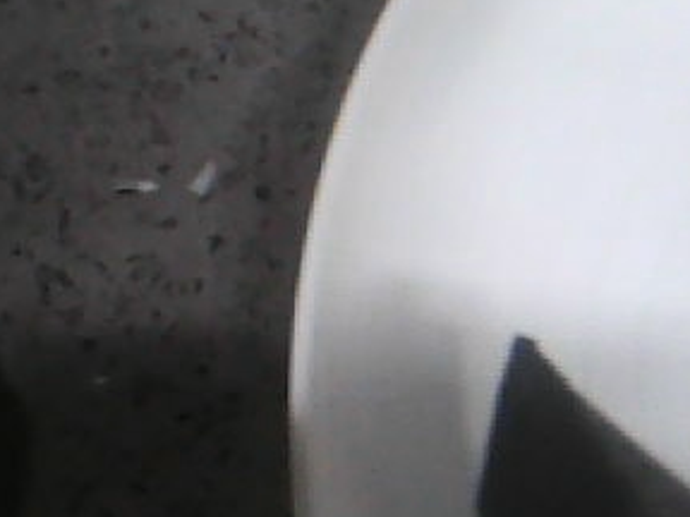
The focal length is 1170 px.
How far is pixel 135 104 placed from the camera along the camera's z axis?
0.138 m

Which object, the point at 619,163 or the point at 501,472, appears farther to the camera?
the point at 619,163

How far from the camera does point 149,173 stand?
13.8 centimetres

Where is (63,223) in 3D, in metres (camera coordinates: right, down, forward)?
(-0.033, -0.004, 0.135)

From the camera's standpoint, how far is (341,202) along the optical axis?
0.427ft

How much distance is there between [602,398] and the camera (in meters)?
0.149

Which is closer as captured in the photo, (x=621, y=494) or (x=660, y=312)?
(x=621, y=494)

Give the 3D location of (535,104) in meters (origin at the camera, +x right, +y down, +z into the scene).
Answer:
(0.024, -0.019, 0.149)

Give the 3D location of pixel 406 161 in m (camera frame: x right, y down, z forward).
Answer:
(0.007, -0.011, 0.138)

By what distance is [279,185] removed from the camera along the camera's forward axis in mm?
142

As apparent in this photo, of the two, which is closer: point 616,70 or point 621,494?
point 621,494

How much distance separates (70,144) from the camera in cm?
13.6

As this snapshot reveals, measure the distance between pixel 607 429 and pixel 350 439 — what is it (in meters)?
0.038

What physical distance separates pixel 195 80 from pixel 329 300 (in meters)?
0.032

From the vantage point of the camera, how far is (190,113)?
14.0 centimetres

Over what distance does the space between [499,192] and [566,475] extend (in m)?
0.048

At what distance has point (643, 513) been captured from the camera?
0.306 feet

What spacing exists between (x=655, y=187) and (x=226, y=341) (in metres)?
0.058

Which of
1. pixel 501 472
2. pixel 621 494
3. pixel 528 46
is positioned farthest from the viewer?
pixel 528 46

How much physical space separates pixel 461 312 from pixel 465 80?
0.092 feet

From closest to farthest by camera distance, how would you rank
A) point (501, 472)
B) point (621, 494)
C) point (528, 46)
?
1. point (621, 494)
2. point (501, 472)
3. point (528, 46)

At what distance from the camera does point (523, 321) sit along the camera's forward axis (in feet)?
0.480

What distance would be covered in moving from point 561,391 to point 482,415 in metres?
0.032
